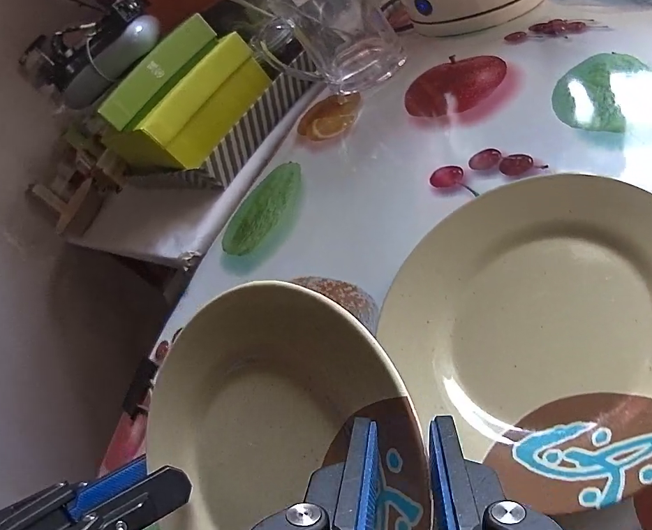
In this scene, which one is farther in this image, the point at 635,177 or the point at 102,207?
the point at 102,207

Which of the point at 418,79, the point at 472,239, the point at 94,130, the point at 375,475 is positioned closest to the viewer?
the point at 375,475

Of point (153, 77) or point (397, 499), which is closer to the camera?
point (397, 499)

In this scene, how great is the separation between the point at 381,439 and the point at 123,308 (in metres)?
1.045

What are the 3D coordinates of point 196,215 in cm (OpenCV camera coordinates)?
(-13.4, -5.2, 42.6)

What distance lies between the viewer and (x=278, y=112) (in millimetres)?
437

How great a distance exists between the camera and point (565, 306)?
15.1 cm

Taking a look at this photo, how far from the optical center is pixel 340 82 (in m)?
0.369

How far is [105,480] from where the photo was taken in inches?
6.74

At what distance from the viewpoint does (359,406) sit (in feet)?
0.421

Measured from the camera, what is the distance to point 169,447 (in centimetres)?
17.9

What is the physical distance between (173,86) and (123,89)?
56 millimetres

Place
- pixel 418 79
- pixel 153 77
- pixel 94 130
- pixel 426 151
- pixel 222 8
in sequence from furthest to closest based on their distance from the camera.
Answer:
pixel 94 130
pixel 222 8
pixel 153 77
pixel 418 79
pixel 426 151

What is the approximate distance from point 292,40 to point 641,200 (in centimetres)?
43.7

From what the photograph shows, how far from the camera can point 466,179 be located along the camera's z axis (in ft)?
0.763

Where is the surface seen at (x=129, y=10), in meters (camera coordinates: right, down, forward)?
(-0.235, -0.294, 0.393)

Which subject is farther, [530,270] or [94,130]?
[94,130]

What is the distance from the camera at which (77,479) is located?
2.819 feet

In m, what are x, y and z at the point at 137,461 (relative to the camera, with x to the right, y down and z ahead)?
(-0.098, 0.093, 0.184)

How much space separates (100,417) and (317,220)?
0.948 m

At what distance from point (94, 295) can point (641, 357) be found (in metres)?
1.080

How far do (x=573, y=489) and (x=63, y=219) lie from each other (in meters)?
0.914

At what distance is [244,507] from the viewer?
0.152m
